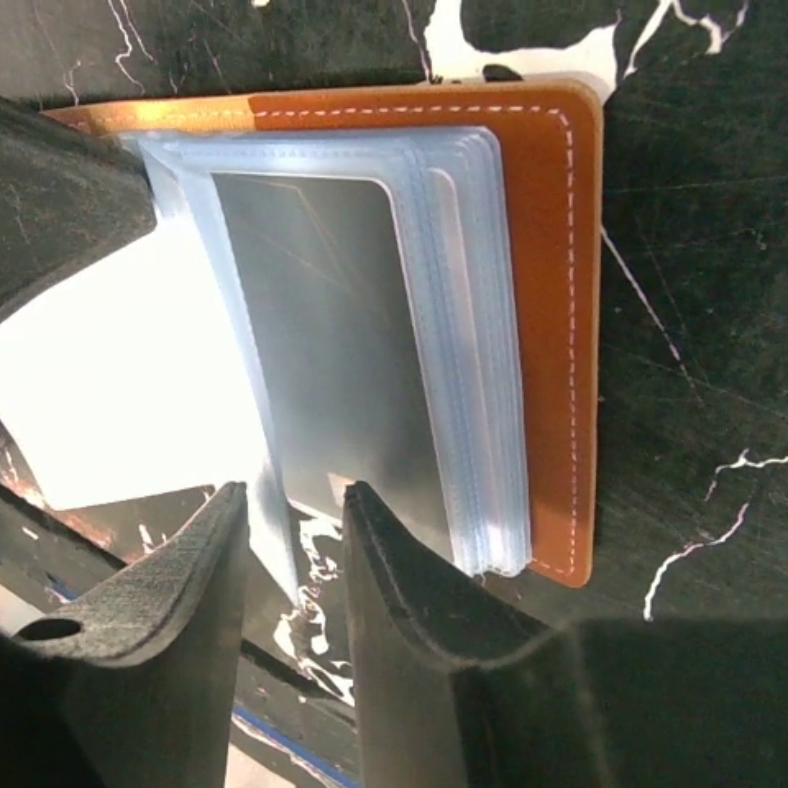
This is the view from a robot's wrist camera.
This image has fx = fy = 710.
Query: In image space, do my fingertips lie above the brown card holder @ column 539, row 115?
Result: no
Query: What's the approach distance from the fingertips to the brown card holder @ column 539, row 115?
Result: 10 mm
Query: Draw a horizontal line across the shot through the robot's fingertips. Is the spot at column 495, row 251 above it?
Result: yes
